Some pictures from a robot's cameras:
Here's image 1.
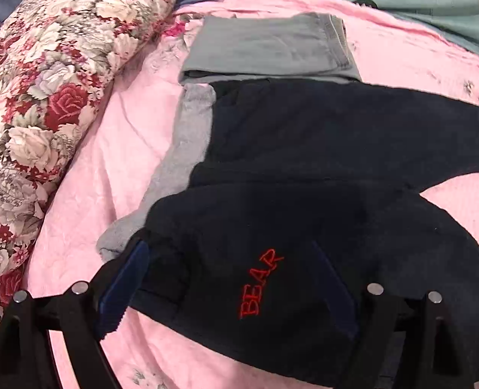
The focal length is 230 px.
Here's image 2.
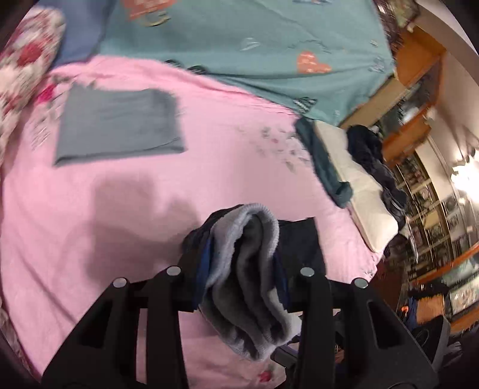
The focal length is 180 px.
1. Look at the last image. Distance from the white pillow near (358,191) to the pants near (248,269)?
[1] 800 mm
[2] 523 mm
1
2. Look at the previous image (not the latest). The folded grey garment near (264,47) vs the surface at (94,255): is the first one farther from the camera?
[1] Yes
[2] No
1
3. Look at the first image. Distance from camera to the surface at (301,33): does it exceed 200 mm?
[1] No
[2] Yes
2
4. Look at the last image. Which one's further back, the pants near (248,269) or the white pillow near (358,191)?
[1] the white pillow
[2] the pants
1
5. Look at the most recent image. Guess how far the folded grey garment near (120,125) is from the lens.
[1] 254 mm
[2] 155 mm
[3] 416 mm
1
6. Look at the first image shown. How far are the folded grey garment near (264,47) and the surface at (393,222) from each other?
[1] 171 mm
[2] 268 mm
2
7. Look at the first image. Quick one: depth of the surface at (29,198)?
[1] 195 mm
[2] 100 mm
1
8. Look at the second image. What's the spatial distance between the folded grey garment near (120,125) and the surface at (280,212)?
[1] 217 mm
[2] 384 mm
2
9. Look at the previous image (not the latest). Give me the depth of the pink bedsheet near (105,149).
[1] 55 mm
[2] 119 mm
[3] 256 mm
3
